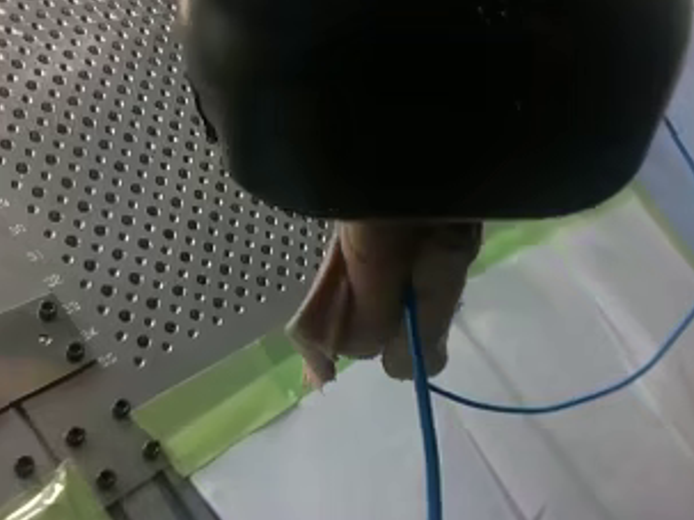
The distance between the lens and the table at 92,161 is 48.5 centimetres.
The offset in depth of the point at 486,331 relative to the point at 280,392 is 12.7 centimetres.
The distance between the lens and the point at 631,328 is 69.5 centimetres.
A straight line from the point at 280,392 to the table at 92,161 would be 20.5 centimetres long.
From where the picture was taken, the point at 111,232 is about 46.2 centimetres away.
